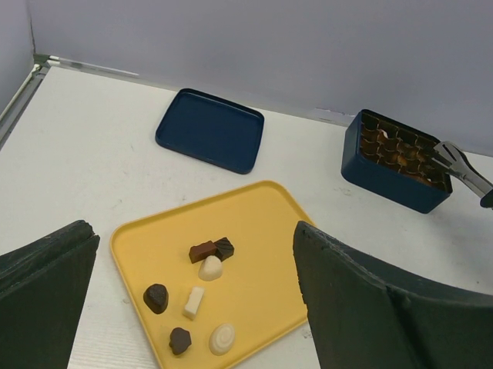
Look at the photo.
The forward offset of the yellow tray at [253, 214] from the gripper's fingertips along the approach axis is 22.4 cm.
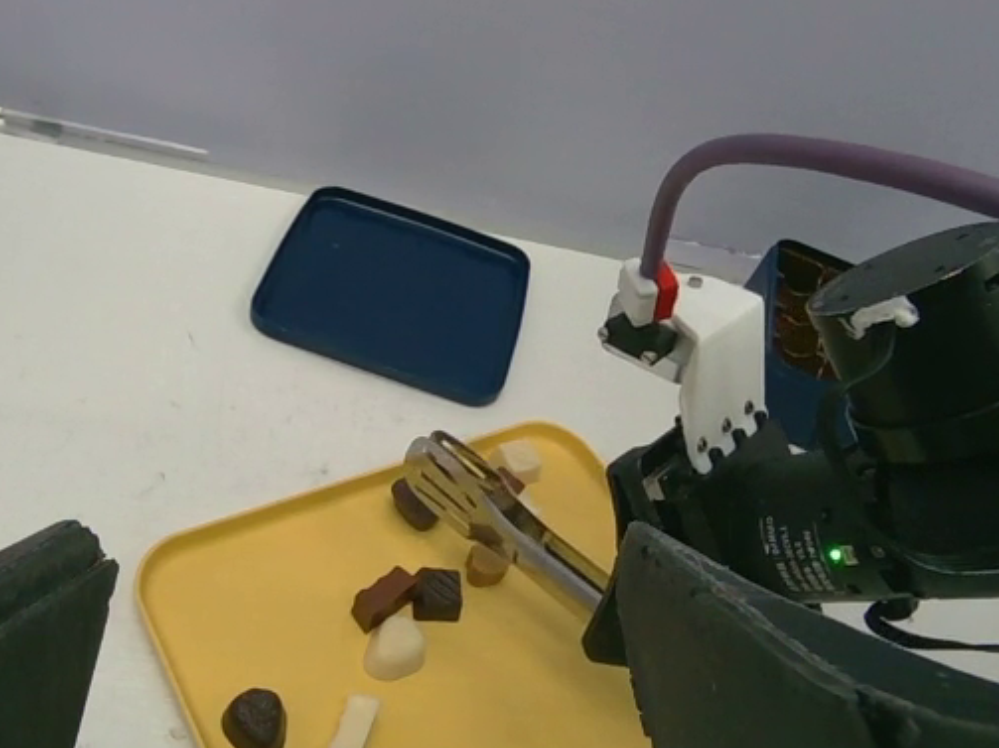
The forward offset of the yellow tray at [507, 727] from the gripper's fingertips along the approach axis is 8.5 cm.
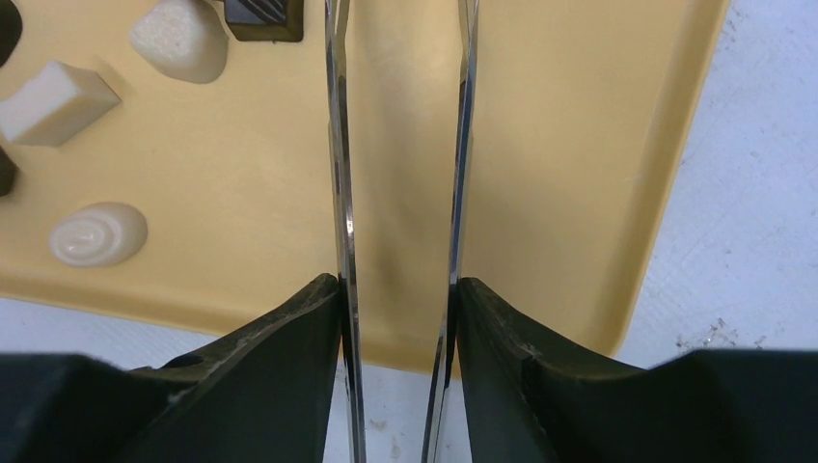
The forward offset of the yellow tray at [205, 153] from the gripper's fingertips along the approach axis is 5.4 cm.
